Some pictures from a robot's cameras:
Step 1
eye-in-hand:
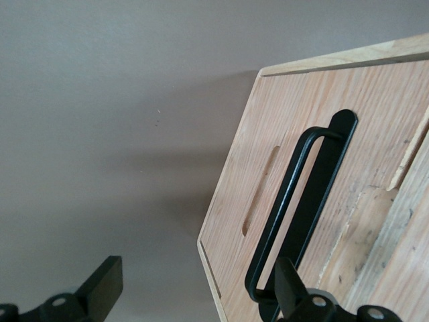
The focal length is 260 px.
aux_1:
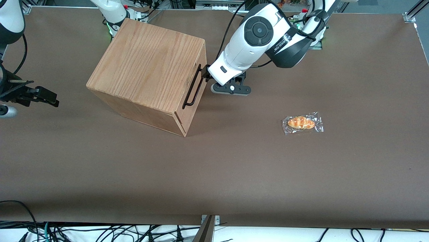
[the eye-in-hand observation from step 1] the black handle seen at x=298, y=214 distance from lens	237 millimetres.
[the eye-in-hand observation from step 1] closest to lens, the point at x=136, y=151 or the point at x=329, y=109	The point at x=329, y=109.
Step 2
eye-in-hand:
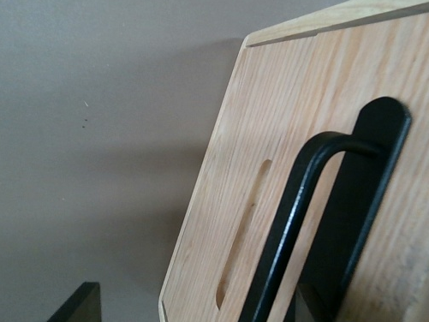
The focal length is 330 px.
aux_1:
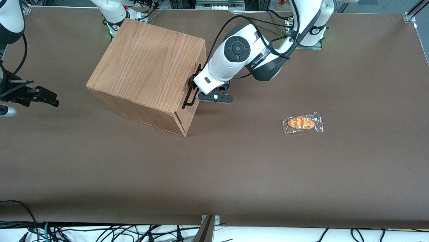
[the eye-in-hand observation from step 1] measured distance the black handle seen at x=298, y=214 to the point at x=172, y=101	278 millimetres.
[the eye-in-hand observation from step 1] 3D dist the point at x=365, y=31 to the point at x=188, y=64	342 millimetres.
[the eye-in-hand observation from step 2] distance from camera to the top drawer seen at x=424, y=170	122 millimetres.
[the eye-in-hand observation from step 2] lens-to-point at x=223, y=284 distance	261 millimetres.
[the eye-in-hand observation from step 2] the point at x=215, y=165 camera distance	348 millimetres.
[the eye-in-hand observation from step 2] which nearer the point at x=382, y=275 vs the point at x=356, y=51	The point at x=382, y=275.
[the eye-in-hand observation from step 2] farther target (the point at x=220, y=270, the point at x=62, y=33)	The point at x=62, y=33.
